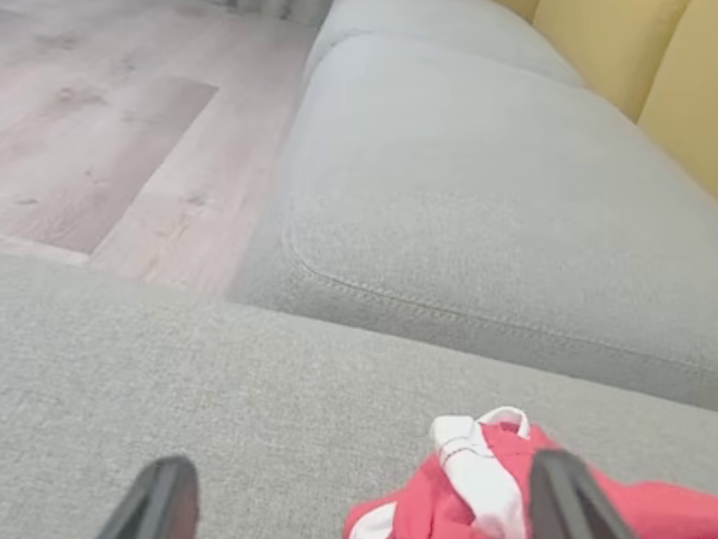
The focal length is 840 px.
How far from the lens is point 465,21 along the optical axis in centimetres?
206.1

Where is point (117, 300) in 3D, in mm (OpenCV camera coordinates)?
(-129, 17, 456)

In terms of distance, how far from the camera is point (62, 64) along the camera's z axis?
2.26 meters

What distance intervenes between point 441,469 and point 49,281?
0.27m

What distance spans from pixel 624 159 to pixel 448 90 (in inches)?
9.97

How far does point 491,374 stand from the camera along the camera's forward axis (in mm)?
472

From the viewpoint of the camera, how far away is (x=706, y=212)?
38.42 inches

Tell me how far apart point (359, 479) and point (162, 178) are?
1.45 m

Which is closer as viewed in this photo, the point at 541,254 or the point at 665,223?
the point at 541,254

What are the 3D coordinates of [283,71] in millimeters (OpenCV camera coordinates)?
(-242, -626, 2843)

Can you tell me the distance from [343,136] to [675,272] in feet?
1.22

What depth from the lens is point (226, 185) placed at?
175.9 cm

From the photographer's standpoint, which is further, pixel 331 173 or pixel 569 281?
pixel 331 173

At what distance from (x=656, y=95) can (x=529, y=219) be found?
95.7 centimetres

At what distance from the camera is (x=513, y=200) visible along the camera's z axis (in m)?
0.79

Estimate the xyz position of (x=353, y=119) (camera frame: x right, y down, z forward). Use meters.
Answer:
(-0.005, -0.165, 0.984)

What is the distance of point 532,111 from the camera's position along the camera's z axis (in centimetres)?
121.2

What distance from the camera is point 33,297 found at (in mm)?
436

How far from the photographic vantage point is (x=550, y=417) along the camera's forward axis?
0.43m

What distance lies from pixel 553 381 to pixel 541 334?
0.16 metres
